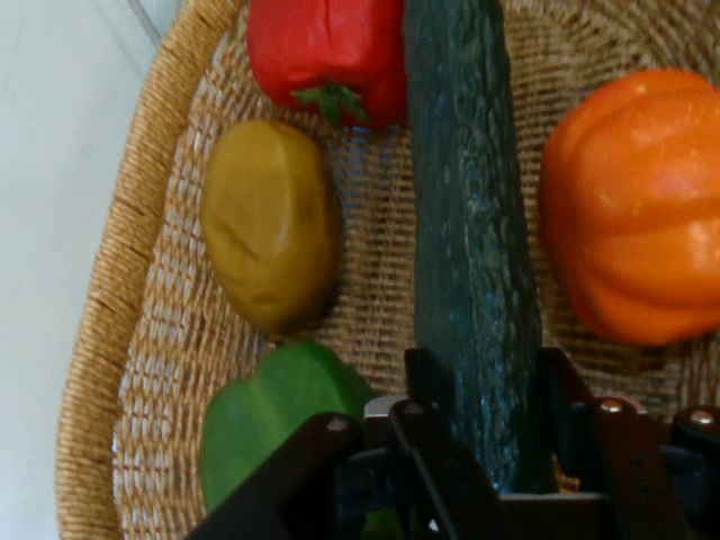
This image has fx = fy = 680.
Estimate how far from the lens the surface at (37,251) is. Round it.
The camera is 0.40 m from the surface at (37,251).
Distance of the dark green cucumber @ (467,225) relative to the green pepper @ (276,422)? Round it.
Just about 0.10 m.
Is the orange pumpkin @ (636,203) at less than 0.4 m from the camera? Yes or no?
yes
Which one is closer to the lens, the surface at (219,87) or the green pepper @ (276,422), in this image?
Looks like the green pepper @ (276,422).
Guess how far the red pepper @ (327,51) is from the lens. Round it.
It's roughly 0.27 m from the lens.
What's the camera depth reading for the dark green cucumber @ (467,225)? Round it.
Estimated at 0.18 m.
